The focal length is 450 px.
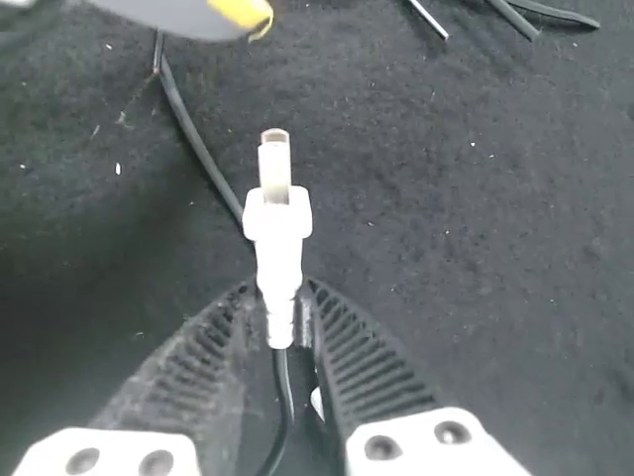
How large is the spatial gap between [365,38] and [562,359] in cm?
17.4

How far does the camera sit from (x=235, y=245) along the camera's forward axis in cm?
17.4

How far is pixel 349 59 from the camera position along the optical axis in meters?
0.195

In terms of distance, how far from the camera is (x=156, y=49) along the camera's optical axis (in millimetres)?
172

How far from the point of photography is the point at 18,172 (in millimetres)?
155

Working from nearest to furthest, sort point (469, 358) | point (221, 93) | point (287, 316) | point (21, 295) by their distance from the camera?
point (287, 316)
point (21, 295)
point (221, 93)
point (469, 358)

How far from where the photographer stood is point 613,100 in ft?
0.784

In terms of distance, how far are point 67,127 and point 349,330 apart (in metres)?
0.127

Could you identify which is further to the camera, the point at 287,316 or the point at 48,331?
the point at 48,331

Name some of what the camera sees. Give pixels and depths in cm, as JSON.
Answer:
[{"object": "white two-prong plug", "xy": [279, 223], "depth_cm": 10.6}]

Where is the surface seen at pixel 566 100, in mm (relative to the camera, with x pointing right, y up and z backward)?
(129, 67, -229)

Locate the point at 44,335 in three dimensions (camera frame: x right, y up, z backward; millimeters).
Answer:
(-91, -35, -153)

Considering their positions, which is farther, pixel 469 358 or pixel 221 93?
pixel 469 358

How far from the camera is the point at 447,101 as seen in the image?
0.682 ft

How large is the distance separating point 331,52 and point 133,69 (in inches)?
3.17

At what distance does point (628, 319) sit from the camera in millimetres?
227

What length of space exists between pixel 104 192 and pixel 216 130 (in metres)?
0.047

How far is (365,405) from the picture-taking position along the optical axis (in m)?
0.082
